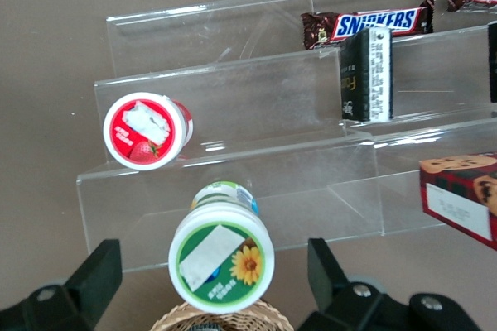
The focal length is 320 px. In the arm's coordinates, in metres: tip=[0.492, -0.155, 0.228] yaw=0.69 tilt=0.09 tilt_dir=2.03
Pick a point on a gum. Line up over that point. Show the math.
Gum: at (221, 257)
Spot straight below the gripper: (216, 239)
Error right in the image ≈ 0.003 m
Error up in the image ≈ -0.010 m
Image right, in the arm's axes = (cos(yaw), sin(yaw)) = (cos(0.69), sin(0.69)) = (0.771, 0.637)
Image up, in the arm's axes = (-sin(yaw), cos(yaw)) = (-0.637, 0.771)
Move = error right × image right + error up × image up = 0.003 × (0.771, 0.637) + (-0.010) × (-0.637, 0.771) = (0.009, -0.006) m
New position = tip + move = (0.492, -0.155) + (0.009, -0.006) = (0.501, -0.161) m
Distance to move = √(0.009² + (-0.006)²) = 0.011 m
Lined up already (within 0.02 m)? 0.011 < 0.02, so yes
